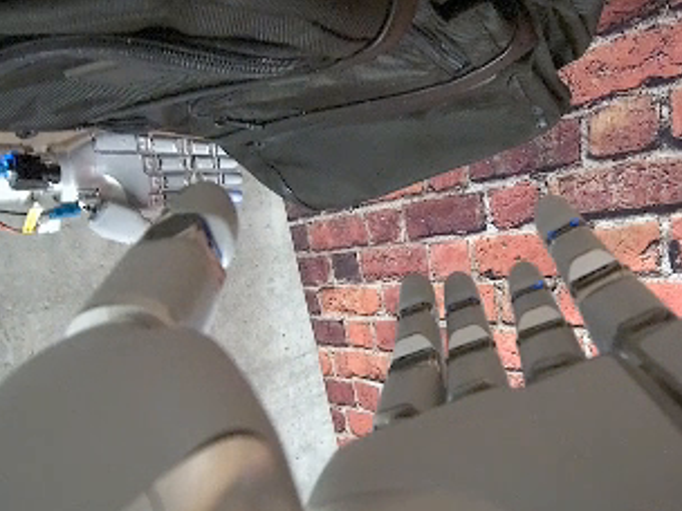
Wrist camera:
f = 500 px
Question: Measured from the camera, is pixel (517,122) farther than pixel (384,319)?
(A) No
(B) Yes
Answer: (A)

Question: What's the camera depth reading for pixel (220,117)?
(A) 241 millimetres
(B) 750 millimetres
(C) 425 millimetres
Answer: (C)

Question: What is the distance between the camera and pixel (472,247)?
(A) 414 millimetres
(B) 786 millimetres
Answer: (B)

